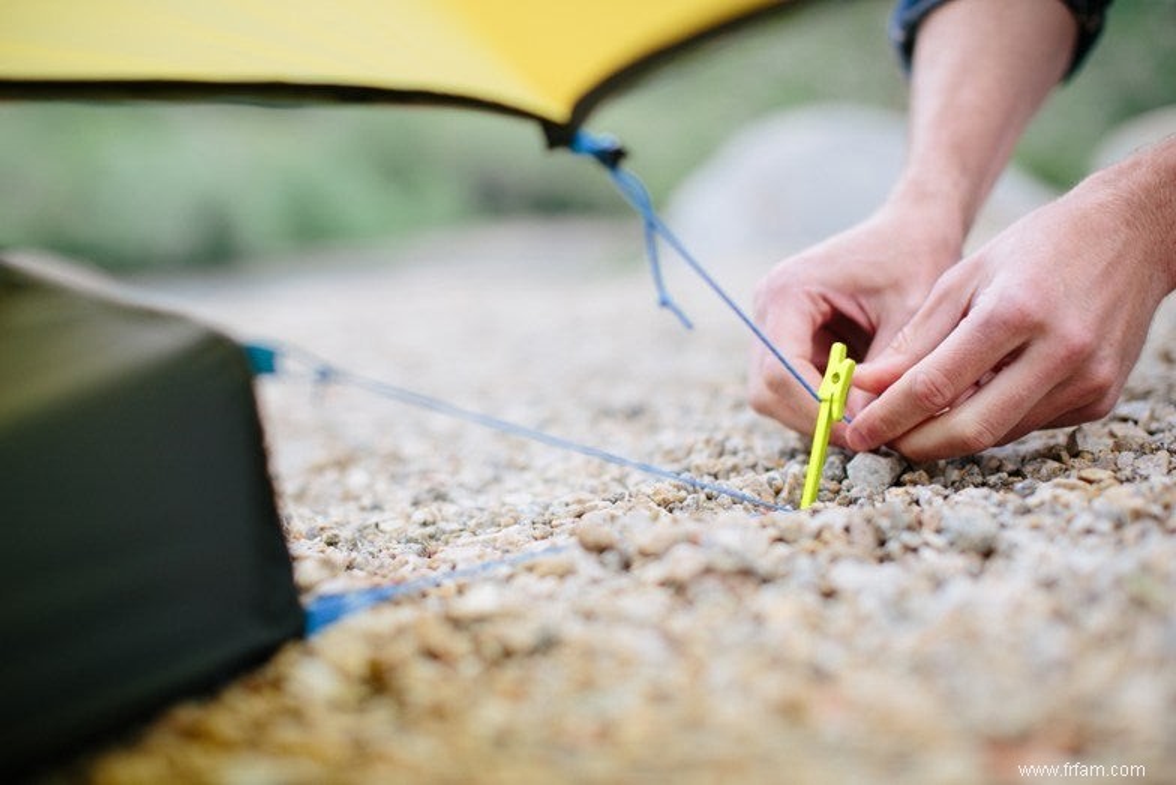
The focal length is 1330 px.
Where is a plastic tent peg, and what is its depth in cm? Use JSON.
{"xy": [827, 416], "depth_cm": 84.1}
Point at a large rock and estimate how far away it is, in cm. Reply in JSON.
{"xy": [809, 182], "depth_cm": 281.1}
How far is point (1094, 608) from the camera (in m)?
0.67
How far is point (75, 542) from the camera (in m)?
0.65
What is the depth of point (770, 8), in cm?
100.8
